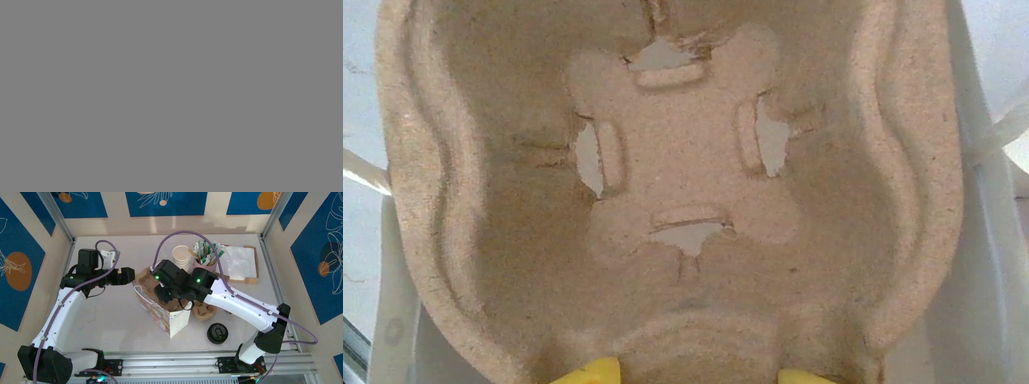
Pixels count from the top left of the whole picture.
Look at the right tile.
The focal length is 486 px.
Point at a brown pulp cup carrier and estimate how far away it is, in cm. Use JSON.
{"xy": [677, 194], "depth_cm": 12.6}
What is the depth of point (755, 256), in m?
0.114
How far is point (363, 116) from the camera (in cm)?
38.1
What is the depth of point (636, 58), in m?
0.124
